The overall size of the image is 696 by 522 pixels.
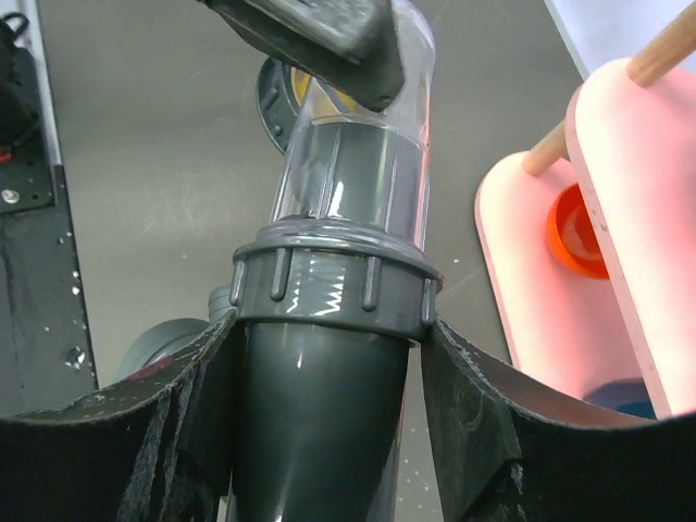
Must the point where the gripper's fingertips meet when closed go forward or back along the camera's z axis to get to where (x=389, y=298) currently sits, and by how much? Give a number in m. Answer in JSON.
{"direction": "back", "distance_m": 0.036}

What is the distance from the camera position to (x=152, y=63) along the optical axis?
1.687 feet

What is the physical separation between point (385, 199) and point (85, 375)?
404 millimetres

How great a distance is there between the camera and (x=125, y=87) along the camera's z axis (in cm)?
49.9

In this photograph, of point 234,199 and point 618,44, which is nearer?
point 234,199

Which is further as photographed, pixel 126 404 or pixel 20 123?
pixel 20 123

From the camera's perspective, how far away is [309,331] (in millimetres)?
108

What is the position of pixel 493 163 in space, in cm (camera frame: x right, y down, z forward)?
(19.1, -13.3, 55.9)

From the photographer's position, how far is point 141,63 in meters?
0.51

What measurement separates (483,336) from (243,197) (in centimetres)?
31.8

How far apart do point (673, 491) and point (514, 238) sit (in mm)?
488

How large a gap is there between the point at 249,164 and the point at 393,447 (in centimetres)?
43.5

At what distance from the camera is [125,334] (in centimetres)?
42.3

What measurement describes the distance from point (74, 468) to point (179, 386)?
0.110 ft

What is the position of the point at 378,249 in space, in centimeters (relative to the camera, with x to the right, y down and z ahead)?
(0.8, -0.4, 11.3)

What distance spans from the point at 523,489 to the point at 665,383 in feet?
1.00

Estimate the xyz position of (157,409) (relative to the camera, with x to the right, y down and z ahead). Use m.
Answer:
(-0.034, 0.026, 0.075)

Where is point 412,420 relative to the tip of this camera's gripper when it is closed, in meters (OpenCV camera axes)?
(0.072, 0.144, 0.299)

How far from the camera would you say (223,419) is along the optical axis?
0.378ft

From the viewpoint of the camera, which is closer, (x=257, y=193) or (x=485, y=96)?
(x=257, y=193)

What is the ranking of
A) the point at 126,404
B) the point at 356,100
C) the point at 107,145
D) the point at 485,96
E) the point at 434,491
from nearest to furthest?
1. the point at 126,404
2. the point at 356,100
3. the point at 434,491
4. the point at 107,145
5. the point at 485,96

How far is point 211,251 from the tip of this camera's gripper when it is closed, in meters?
0.35

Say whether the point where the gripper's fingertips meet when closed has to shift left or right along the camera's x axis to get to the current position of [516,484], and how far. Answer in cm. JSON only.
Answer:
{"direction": "right", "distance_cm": 3.2}

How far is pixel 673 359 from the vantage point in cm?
30.3

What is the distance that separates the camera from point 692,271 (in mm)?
326

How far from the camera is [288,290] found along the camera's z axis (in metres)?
0.11

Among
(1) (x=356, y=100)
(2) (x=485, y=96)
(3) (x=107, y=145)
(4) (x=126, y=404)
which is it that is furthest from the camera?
(2) (x=485, y=96)
